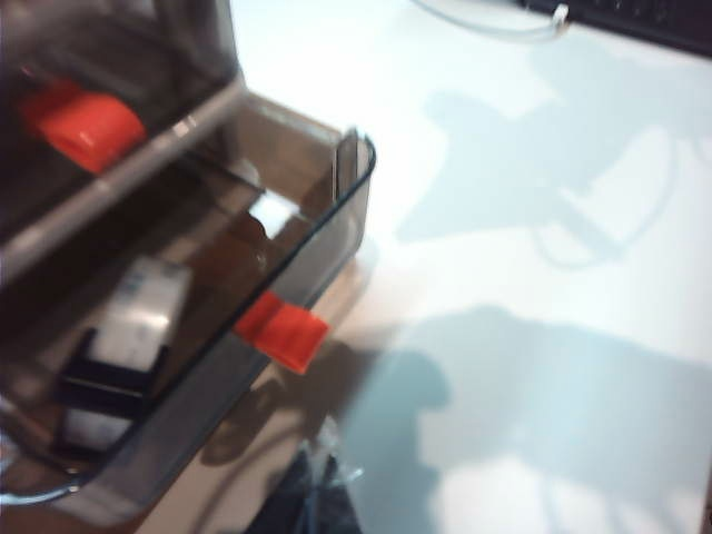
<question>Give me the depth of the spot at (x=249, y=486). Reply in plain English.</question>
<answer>It's about 22.9 cm away.</answer>
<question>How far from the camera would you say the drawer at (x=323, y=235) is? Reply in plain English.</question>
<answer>I'd estimate 17.9 cm.</answer>
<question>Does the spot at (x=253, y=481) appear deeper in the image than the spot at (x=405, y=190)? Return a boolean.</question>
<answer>false</answer>
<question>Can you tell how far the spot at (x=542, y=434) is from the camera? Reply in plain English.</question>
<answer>The spot at (x=542, y=434) sits about 25.0 cm away.</answer>
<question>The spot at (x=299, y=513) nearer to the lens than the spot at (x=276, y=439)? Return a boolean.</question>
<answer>true</answer>
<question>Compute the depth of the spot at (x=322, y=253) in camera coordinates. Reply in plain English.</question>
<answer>It's about 18.8 cm away.</answer>
